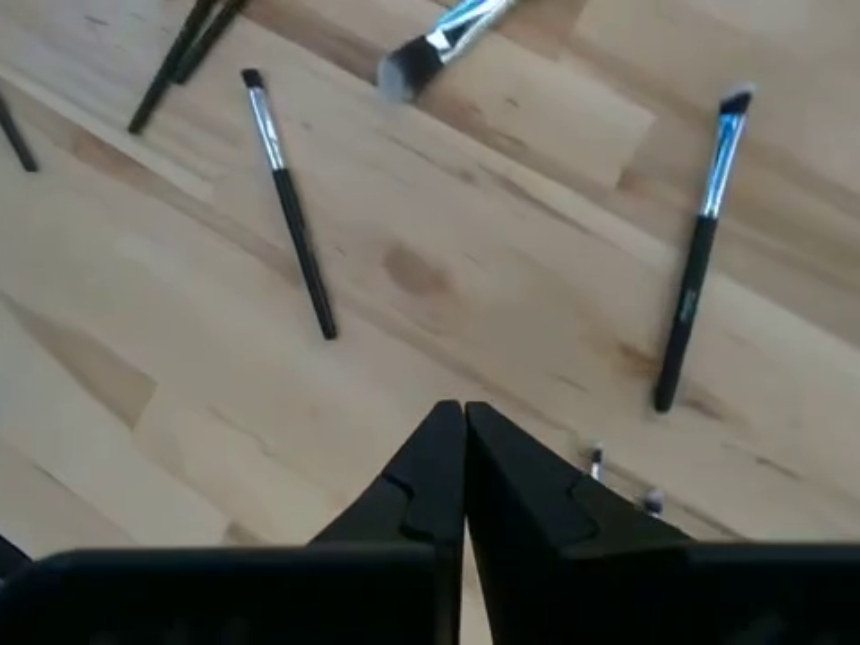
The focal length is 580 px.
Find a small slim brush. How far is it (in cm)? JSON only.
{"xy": [733, 106], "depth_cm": 23.2}
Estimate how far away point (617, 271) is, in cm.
24.7
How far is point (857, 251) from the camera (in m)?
0.227
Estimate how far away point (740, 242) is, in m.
0.236
